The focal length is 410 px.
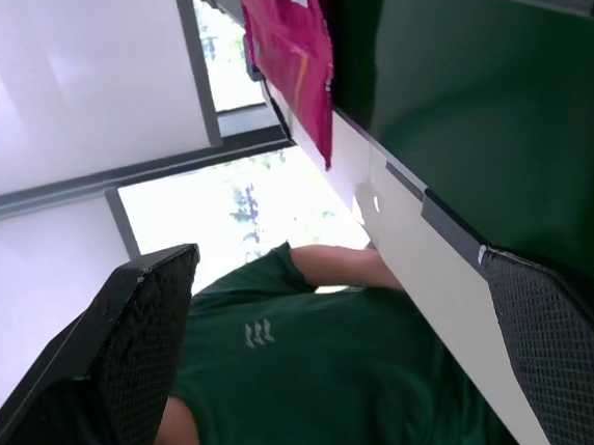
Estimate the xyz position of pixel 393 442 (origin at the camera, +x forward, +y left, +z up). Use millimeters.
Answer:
(503, -119, -274)

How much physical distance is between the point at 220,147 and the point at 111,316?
0.980m

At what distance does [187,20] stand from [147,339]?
2.889ft

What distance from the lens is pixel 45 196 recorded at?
0.897m

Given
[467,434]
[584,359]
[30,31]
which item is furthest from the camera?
[30,31]

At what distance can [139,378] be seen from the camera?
0.224ft

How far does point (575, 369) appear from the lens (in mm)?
65

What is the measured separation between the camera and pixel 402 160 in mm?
194

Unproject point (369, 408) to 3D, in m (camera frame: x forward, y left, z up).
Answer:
(0.514, -0.091, -0.236)

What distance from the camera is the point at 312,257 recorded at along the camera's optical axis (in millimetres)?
763

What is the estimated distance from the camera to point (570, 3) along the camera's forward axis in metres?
0.089

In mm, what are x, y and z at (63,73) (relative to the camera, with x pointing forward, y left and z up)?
(796, 453, 291)

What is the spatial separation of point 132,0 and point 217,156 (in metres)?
0.368

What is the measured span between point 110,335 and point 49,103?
92.3cm

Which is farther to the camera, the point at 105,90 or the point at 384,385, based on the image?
the point at 105,90

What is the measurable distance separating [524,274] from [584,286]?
0.038 ft

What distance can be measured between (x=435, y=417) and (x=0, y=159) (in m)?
0.933

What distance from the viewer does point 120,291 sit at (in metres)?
0.069

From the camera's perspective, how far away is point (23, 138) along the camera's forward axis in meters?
0.836

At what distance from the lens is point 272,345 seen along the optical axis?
559 mm

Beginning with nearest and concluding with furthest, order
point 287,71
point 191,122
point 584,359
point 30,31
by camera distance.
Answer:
1. point 584,359
2. point 287,71
3. point 30,31
4. point 191,122

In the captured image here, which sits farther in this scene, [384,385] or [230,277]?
[230,277]

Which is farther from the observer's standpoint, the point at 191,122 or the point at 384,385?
the point at 191,122
